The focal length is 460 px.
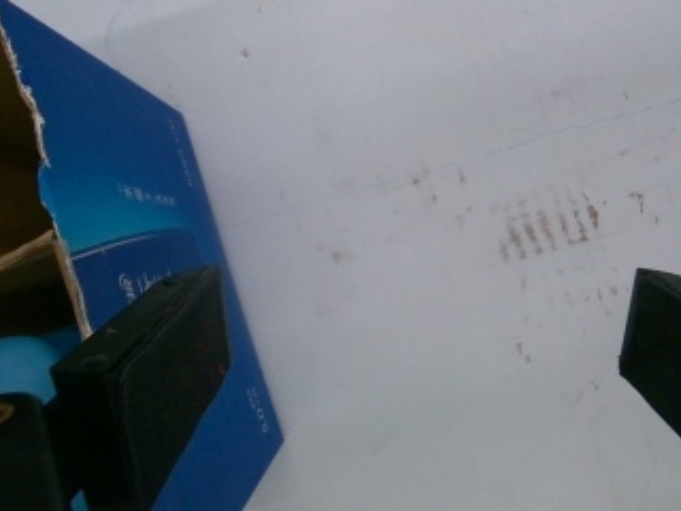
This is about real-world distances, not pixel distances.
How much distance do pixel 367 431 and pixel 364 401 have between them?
0.072ft

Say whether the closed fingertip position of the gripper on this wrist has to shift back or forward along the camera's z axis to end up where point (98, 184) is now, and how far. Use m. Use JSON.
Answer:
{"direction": "forward", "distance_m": 0.098}

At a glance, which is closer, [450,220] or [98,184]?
[98,184]

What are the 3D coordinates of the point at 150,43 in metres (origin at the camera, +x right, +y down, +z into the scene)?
(-0.135, -0.151, 0.339)

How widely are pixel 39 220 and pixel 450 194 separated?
0.270 meters

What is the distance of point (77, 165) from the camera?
0.200 metres

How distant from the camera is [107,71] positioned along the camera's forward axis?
0.827 ft

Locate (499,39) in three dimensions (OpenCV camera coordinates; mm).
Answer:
(110, -149, 310)

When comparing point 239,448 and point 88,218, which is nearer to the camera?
point 88,218

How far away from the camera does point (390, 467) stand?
0.330 meters

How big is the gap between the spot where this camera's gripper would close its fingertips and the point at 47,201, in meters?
0.143

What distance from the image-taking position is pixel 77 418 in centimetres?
6.5

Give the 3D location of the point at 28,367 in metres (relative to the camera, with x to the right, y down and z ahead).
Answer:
(-0.115, 0.042, 0.180)

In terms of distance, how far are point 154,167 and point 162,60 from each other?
0.115 meters

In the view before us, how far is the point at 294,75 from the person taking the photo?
1.076ft

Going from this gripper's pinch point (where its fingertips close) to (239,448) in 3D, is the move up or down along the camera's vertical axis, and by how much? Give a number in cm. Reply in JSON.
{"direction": "down", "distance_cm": 10.2}

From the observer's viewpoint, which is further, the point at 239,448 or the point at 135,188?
the point at 239,448

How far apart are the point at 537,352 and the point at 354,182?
17.6cm

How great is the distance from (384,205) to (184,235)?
0.132 meters

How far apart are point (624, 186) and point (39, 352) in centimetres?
34.3

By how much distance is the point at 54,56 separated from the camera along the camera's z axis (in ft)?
0.683

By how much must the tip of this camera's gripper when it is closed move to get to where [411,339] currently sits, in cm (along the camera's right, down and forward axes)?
(3.2, 5.2, 21.2)

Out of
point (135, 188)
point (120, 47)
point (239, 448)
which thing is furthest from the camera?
point (120, 47)

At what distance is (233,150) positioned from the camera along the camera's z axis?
1.099ft

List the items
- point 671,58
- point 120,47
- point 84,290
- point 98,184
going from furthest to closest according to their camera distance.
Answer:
point 120,47, point 671,58, point 98,184, point 84,290

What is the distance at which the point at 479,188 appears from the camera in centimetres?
31.5

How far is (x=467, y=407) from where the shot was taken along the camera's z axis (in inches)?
12.67
